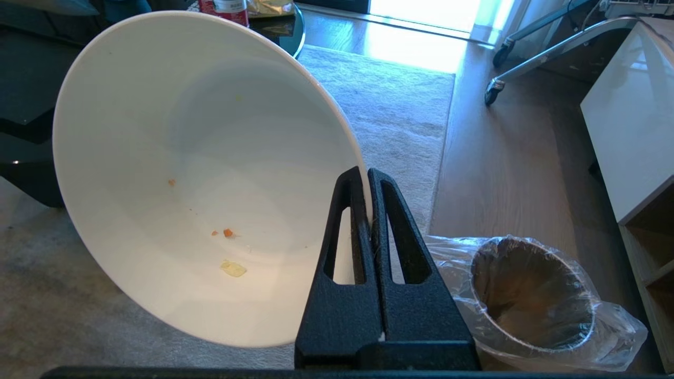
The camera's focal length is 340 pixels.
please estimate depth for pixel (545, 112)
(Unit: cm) 146.1
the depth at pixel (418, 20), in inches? 79.0
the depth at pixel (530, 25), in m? 1.536
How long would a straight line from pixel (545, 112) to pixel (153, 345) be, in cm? 163.6
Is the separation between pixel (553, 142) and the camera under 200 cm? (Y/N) Y.
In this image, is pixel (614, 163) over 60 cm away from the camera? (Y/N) Y.
